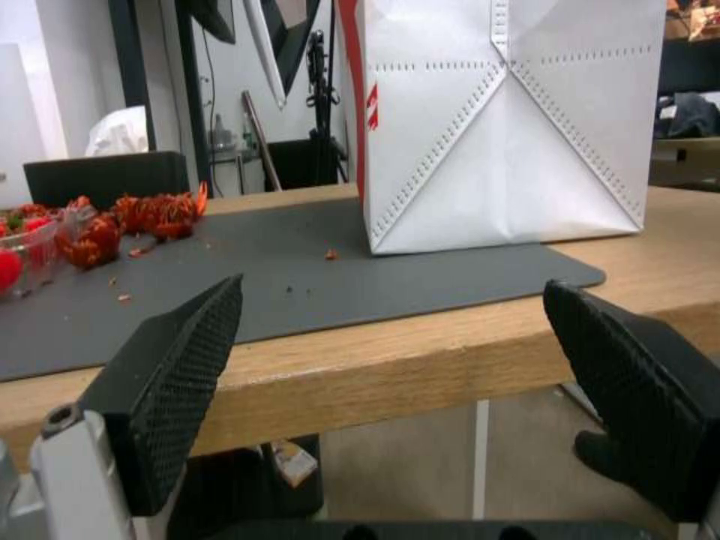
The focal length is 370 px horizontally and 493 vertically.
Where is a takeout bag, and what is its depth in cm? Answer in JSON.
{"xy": [502, 112], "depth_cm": 25.1}
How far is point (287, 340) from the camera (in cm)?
17.1
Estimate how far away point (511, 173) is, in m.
0.26
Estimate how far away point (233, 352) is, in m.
0.17
